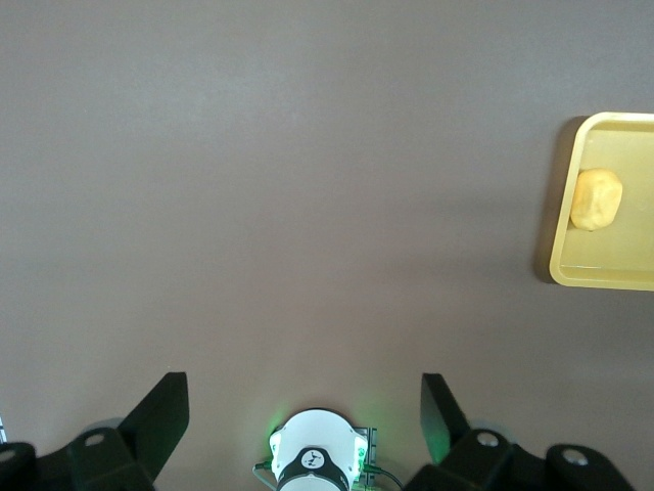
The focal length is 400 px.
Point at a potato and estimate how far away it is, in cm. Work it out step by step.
Position in the image: (596, 198)
Endpoints: (590, 230), (602, 169)
Apparent span = √((602 − 590)² + (230 − 169)²) = 62 px
True span ≈ 8.9 cm
Distance from the camera = focal length × true span ÷ apparent span = 400 × 8.9 ÷ 62 = 57.4 cm
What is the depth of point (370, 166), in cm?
61.6
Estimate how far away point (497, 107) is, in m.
0.581
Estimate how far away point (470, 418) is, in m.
0.715
